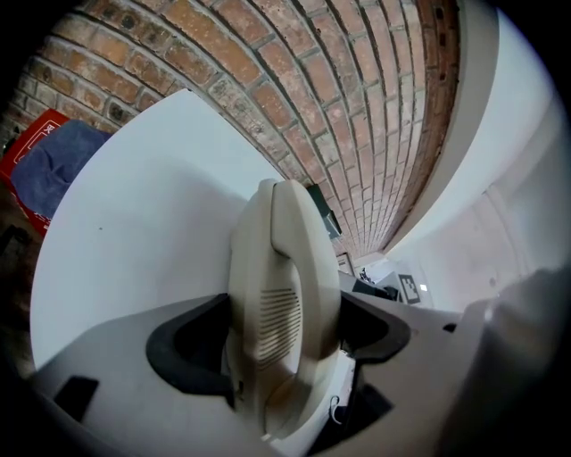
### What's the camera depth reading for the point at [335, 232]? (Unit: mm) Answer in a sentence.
It's roughly 543 millimetres from the lens.

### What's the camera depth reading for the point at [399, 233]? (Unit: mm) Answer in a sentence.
It's roughly 1316 millimetres from the lens.

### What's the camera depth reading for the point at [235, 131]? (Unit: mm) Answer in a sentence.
It's roughly 253 millimetres from the lens.

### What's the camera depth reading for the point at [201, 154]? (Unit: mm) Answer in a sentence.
It's roughly 164 millimetres from the lens.

